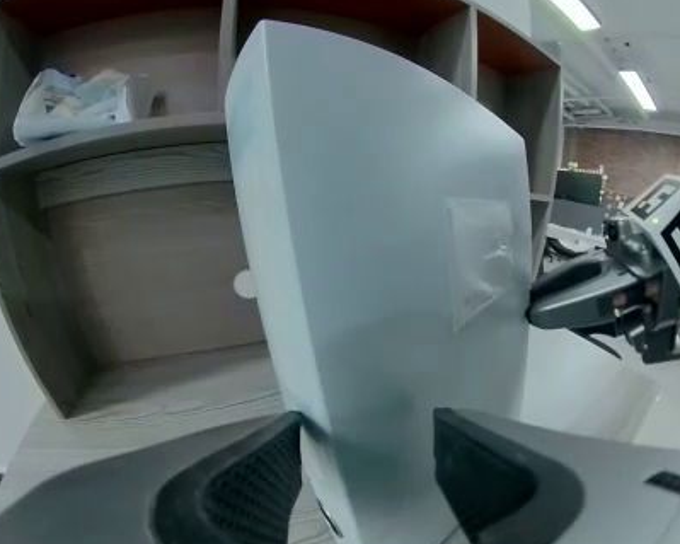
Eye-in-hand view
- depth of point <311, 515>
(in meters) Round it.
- Approximately 0.18 m.
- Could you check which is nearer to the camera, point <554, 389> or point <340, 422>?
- Point <340, 422>.
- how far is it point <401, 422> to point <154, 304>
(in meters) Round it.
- Approximately 0.43 m.
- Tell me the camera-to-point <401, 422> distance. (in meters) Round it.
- Approximately 0.09 m.
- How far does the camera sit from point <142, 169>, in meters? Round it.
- Approximately 0.30 m.
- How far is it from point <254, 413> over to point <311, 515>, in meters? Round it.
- Approximately 0.15 m.
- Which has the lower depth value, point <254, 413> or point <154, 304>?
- Point <254, 413>.
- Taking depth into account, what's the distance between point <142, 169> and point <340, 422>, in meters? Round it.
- Approximately 0.40 m.
